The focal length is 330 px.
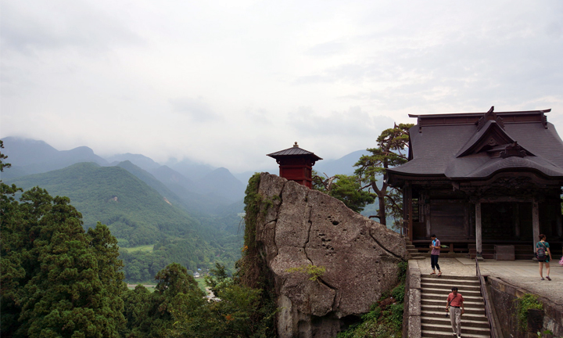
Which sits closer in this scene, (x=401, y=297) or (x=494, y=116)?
(x=401, y=297)

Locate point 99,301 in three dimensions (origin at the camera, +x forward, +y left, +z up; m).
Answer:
(20.66, 11.27, -8.22)

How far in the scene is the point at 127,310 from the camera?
31.0 metres

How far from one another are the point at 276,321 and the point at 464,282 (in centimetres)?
816

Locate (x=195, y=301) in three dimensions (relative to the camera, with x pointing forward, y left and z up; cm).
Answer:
(1525, 392, -607)

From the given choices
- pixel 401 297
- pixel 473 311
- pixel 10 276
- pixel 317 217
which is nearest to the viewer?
pixel 473 311

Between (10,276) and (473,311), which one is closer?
(473,311)

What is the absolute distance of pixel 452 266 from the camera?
46.1ft

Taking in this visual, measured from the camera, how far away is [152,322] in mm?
25828

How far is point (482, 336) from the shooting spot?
10.0 meters

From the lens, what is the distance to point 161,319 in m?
25.9

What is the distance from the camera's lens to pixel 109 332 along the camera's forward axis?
19969mm

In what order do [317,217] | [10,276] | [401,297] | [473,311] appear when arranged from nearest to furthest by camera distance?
[473,311], [401,297], [317,217], [10,276]

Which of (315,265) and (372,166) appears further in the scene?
(372,166)

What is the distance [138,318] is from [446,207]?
24.8m

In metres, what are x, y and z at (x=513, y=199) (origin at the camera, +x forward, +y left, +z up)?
(14.77, -10.28, -1.37)

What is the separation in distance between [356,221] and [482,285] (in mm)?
5292

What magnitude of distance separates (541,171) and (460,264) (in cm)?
497

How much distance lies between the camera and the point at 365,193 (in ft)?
76.6

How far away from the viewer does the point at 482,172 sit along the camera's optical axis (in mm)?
14547

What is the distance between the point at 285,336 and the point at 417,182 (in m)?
9.73

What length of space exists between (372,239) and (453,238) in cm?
535

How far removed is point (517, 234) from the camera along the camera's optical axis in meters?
16.4
